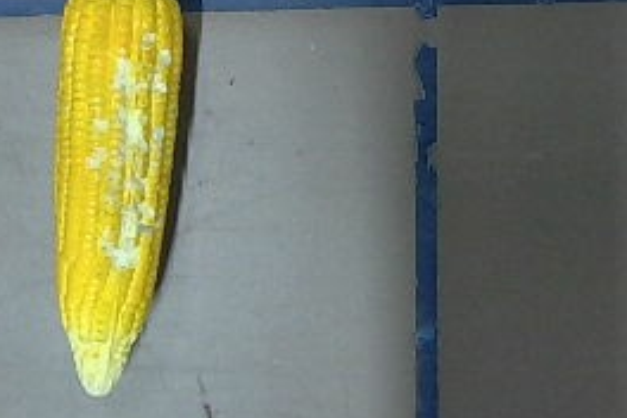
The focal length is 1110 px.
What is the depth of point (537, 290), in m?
0.495
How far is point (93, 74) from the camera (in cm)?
44.1
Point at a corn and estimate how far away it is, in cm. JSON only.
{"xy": [119, 51], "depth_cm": 44.0}
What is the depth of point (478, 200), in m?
0.490
